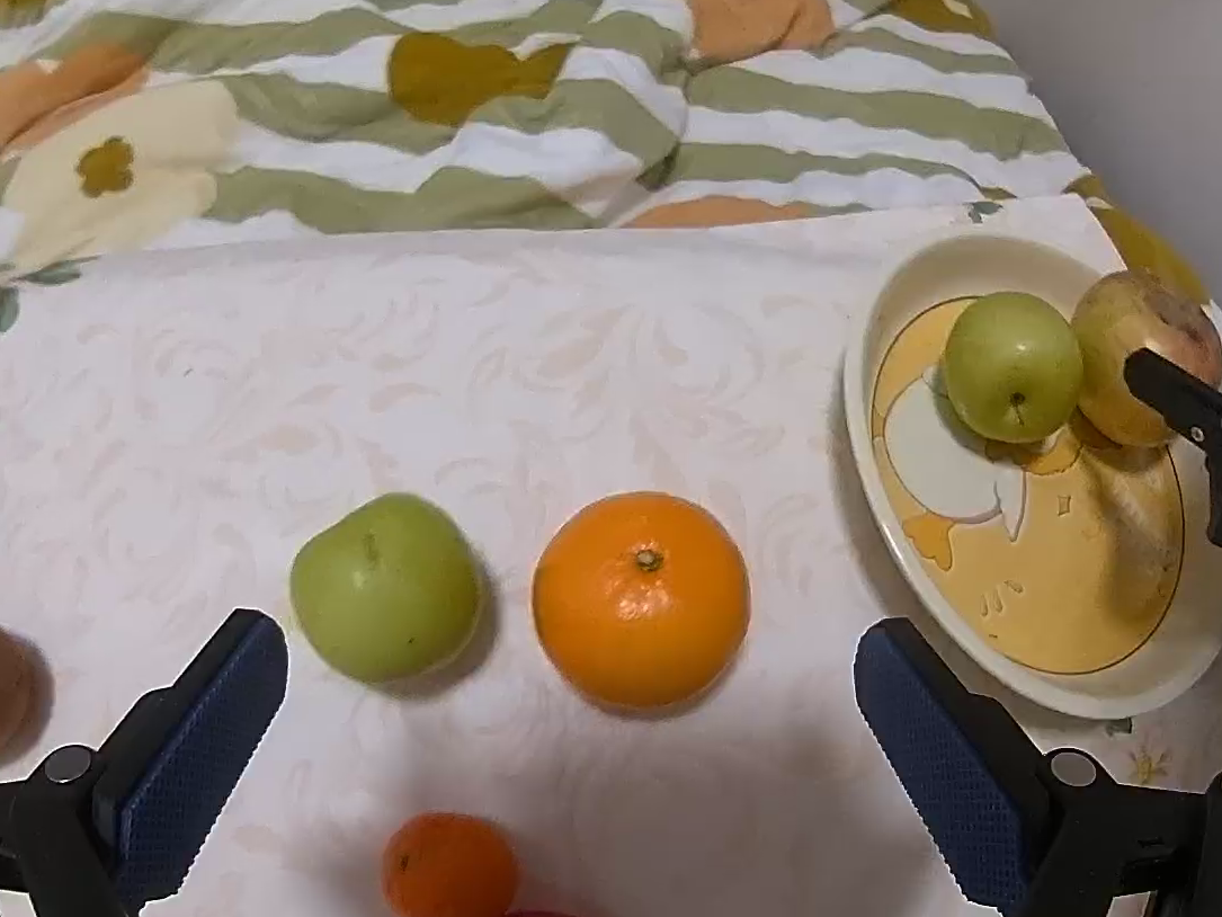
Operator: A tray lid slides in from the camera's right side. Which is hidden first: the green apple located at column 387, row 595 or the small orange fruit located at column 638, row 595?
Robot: the small orange fruit
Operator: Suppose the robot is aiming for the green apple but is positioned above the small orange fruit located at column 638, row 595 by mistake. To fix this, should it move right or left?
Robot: left
